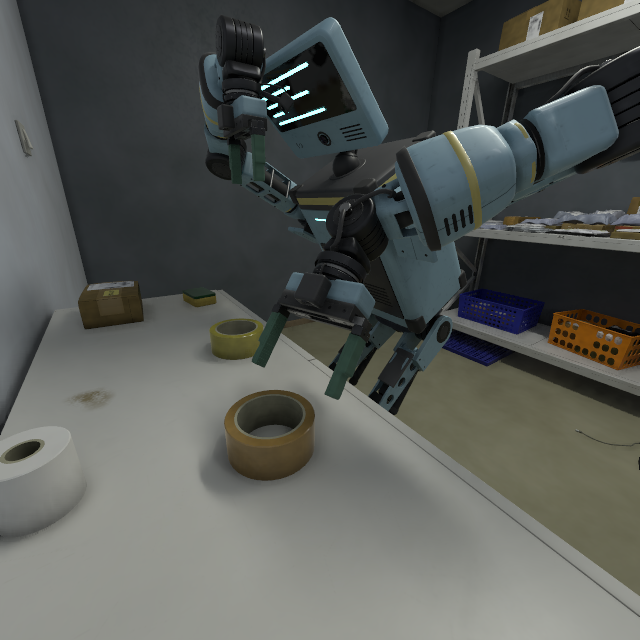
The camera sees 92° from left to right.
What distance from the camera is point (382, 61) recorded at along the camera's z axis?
2608 millimetres

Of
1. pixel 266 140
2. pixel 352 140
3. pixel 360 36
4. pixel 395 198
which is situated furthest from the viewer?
pixel 360 36

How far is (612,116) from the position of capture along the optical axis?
31.1cm

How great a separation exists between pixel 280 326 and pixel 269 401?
0.100 meters

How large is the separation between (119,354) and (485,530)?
63.3cm

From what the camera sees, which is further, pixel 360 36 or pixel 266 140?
pixel 360 36

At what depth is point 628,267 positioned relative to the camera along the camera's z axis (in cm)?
206.5

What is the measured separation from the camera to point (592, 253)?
2207 millimetres

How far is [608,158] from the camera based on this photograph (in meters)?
0.327

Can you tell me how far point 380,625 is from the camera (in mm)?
216

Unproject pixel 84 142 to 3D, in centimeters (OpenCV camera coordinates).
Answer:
(-133.5, -100.6, 174.3)

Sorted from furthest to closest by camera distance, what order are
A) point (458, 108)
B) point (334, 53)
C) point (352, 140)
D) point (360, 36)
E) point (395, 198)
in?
point (458, 108), point (360, 36), point (352, 140), point (334, 53), point (395, 198)

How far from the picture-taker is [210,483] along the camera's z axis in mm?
323

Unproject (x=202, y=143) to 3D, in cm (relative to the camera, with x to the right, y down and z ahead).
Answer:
(-78.8, -118.4, 206.2)

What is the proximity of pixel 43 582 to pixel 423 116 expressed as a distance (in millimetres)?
3765

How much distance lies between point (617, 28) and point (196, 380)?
8.709 ft

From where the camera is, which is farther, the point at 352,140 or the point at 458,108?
the point at 458,108

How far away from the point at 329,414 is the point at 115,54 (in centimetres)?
234.9

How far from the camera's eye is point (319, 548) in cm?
26.4

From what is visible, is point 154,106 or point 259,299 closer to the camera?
point 154,106

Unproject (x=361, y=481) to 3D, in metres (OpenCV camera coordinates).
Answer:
(0.044, 0.173, 0.329)

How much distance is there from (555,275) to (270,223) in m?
2.296

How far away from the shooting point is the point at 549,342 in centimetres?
214.8
